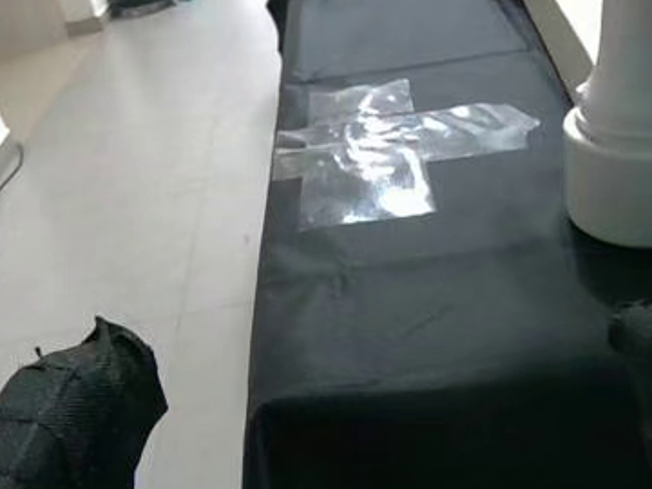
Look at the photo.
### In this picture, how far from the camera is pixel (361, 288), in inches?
The camera is 10.4 in from pixel (361, 288).

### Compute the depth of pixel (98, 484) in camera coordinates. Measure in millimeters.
Estimated at 79 mm.

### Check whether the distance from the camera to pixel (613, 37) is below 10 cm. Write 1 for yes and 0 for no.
0

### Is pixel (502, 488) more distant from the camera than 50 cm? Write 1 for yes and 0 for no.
0

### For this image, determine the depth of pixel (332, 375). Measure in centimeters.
The depth is 22.7 cm.

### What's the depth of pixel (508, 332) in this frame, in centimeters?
Looks like 23.3 cm.

